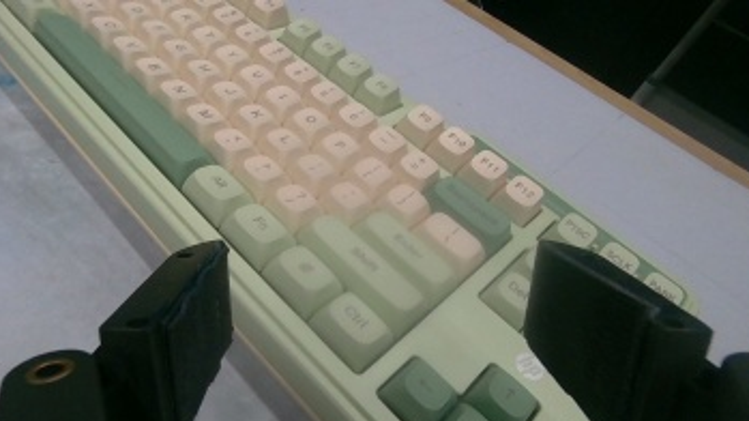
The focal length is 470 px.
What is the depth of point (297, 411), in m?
0.15
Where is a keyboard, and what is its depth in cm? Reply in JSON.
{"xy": [258, 142], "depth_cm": 19.3}
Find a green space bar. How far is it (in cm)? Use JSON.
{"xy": [155, 132], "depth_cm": 17.8}
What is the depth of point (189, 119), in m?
0.19
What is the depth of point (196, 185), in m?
0.17
